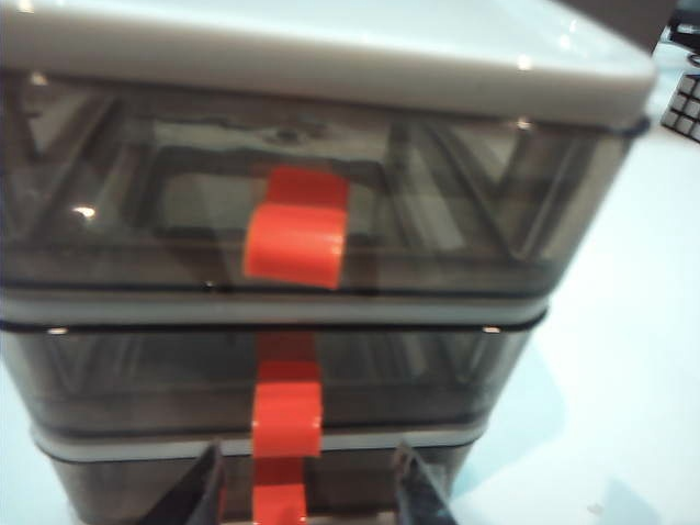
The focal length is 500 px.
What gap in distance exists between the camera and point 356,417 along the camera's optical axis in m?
0.150

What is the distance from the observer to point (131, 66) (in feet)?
0.273

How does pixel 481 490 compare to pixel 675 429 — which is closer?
pixel 481 490

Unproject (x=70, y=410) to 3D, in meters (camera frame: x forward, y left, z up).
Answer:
(0.128, 0.071, -0.037)

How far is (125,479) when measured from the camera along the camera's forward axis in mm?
148

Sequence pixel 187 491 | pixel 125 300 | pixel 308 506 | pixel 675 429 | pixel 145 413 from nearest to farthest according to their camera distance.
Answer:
pixel 187 491
pixel 125 300
pixel 145 413
pixel 308 506
pixel 675 429

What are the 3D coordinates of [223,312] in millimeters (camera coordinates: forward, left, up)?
(115, 29, -12)

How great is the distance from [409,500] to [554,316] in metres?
0.237

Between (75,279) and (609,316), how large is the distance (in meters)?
0.287

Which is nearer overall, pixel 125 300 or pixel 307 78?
pixel 307 78

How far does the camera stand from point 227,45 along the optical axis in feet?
0.277

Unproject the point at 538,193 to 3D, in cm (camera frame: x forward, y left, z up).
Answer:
(10.8, -4.1, 1.5)

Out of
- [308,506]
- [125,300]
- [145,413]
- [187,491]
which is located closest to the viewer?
[187,491]

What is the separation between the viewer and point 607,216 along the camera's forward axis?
15.81 inches

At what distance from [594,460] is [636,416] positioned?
0.041 m

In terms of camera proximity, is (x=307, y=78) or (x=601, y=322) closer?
(x=307, y=78)

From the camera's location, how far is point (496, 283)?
0.122m

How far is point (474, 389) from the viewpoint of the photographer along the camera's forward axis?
14.8 centimetres

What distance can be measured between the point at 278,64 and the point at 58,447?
0.115 meters

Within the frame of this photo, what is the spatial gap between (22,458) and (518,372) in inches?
8.53

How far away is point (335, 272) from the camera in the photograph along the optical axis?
0.288 feet

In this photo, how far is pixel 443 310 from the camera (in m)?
0.126

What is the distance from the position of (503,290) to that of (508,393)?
134mm
